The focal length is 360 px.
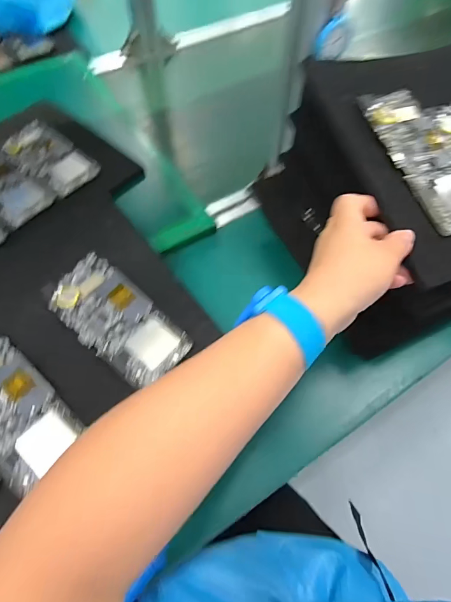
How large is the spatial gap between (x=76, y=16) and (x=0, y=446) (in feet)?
2.895

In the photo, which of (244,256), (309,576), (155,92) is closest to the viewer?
(309,576)

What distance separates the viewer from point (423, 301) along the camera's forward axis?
336mm

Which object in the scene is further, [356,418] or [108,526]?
[356,418]

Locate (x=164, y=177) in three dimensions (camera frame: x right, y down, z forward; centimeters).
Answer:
(-8.7, -17.5, 51.1)

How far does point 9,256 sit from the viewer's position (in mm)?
420

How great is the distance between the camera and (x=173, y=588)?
0.341 m

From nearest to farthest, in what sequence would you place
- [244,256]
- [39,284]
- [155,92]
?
[39,284], [244,256], [155,92]

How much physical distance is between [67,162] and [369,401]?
1.615 ft

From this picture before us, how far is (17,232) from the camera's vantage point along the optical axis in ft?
1.466

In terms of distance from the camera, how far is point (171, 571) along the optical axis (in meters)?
0.358

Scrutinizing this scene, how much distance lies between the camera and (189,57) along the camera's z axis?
732 mm

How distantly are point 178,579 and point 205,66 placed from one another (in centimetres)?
86.1

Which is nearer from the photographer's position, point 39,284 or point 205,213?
point 39,284

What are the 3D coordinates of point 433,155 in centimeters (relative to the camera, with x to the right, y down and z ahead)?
(20.2, -14.1, 34.9)

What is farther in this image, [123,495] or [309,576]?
[309,576]

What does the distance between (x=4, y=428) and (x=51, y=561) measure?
0.207 meters

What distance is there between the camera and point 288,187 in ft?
1.479

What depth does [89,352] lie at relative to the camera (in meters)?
0.361

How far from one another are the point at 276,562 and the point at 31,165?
568mm

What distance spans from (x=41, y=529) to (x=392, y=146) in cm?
39.2

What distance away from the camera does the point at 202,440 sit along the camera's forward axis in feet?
0.696

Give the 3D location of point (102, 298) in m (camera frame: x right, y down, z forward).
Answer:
(-0.130, -0.002, 0.382)
